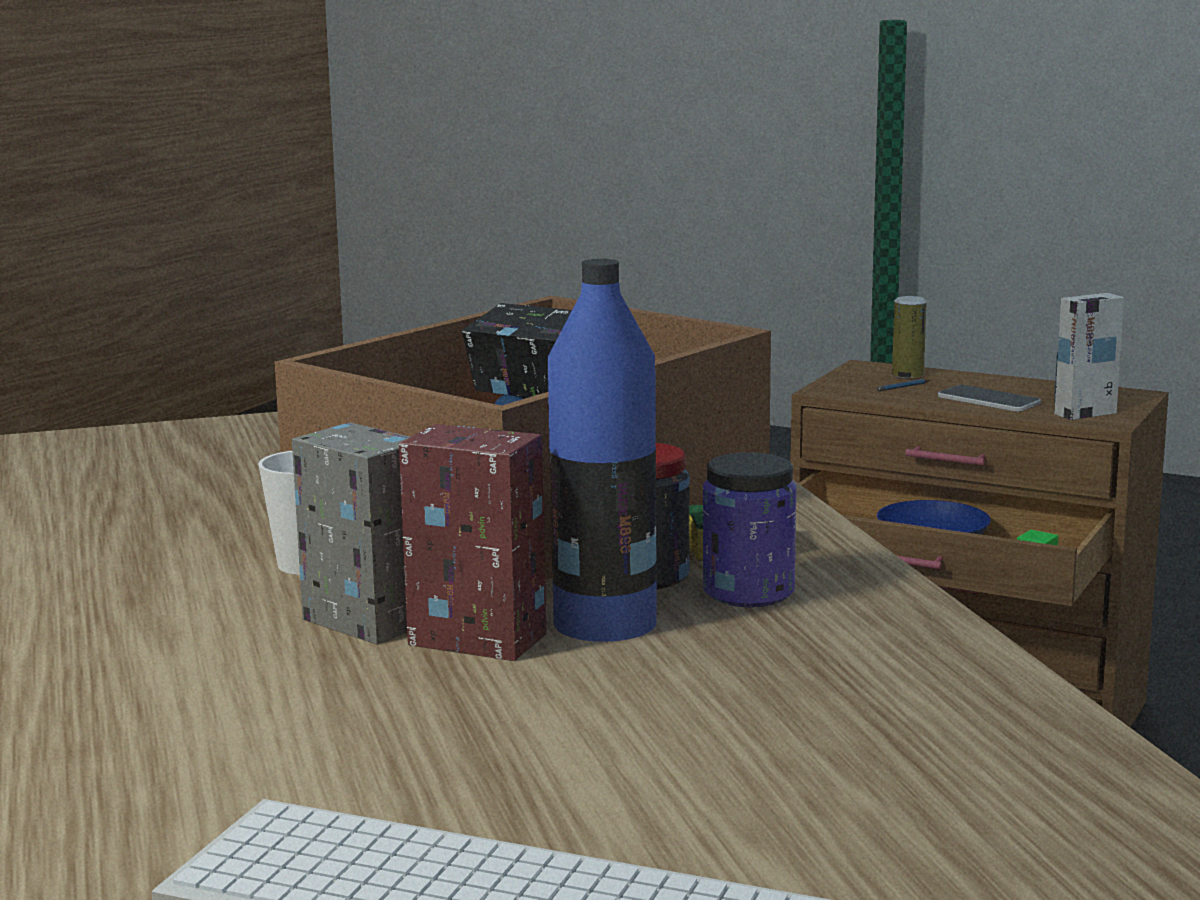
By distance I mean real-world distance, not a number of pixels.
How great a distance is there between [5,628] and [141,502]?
1.163 ft

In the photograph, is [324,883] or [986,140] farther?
[986,140]

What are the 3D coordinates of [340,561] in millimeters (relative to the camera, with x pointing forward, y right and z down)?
(1561, -216, 93)

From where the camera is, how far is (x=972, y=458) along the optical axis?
9.496 feet

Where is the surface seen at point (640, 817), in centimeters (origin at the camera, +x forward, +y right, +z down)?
(125.4, 2.7, 24.6)

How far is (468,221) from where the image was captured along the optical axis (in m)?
5.205

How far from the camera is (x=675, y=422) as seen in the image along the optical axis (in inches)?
71.27

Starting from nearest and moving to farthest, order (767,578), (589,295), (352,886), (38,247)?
(352,886) < (589,295) < (767,578) < (38,247)

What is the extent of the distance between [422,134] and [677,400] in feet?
11.622

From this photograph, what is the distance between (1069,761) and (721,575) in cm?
39.0

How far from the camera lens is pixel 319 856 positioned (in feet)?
3.851

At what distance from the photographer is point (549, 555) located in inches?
66.87

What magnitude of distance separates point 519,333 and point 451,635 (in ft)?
1.355

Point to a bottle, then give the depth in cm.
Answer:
(602, 466), 151.3 cm

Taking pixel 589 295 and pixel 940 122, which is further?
pixel 940 122

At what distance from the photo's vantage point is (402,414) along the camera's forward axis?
1700 mm

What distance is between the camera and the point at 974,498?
3023 mm

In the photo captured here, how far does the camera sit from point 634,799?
127.9cm
